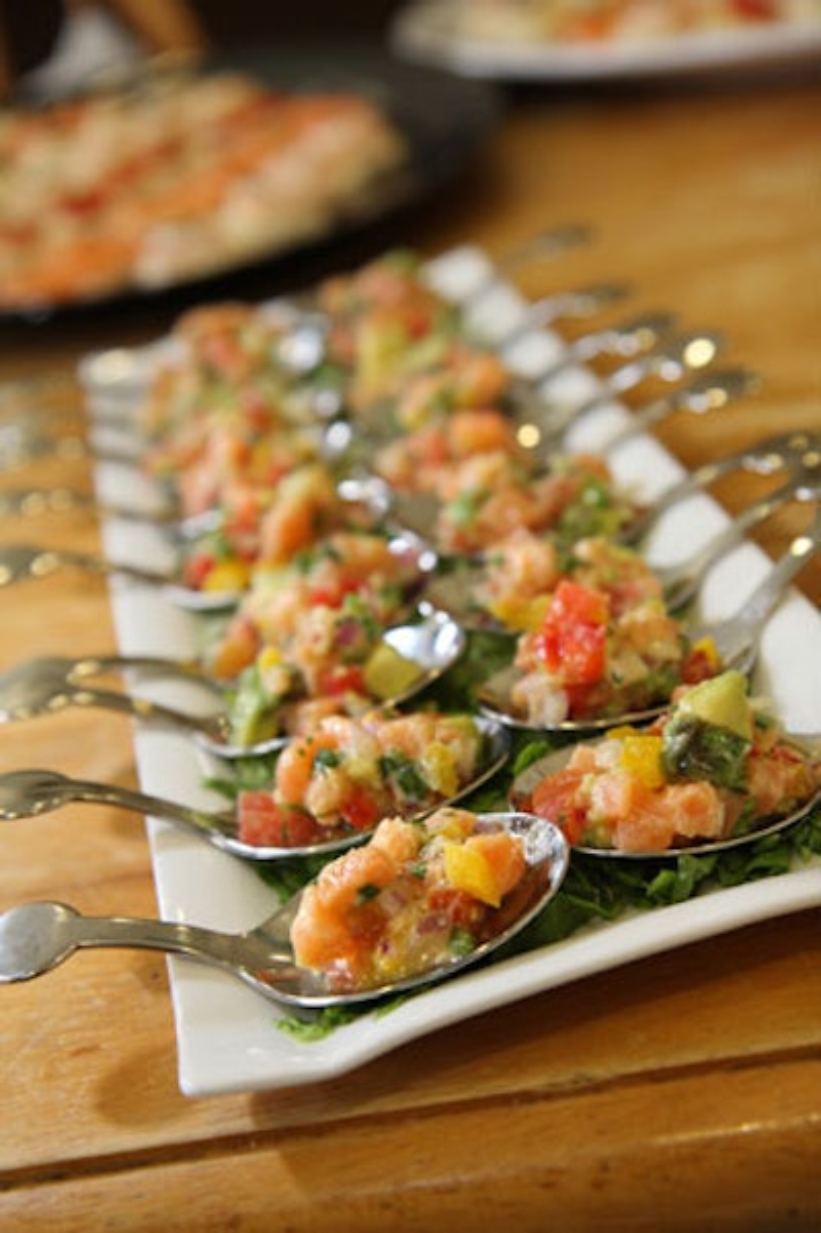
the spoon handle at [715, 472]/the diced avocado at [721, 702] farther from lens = spoon handle
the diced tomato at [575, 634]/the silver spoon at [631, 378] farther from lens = silver spoon
